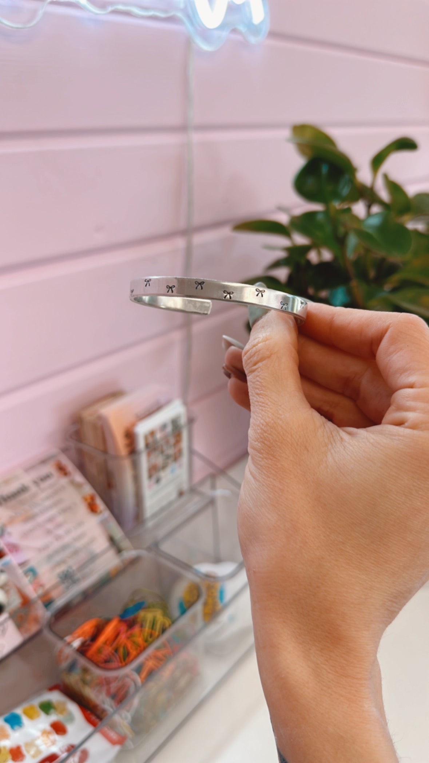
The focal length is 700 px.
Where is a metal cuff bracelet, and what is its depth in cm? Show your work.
Position in the image: (209, 291)
Endpoints: (131, 288), (307, 304)
Size in pixels = sqrt((307 - 131)^2 + (304 - 288)^2) = 177 px
True size ≈ 7.3 cm
Depth = focal length * true size / size in pixels = 700 * 7.3 / 177 = 28.9 cm
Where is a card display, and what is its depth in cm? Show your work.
Position in the image: (163, 456)
Endpoints: (151, 516), (171, 403)
Size in pixels = sqrt((171 - 151)^2 + (516 - 403)^2) = 115 px
True size ≈ 7.5 cm
Depth = focal length * true size / size in pixels = 700 * 7.5 / 115 = 45.7 cm
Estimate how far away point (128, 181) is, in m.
0.42
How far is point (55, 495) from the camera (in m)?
0.42
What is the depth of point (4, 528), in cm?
39.6
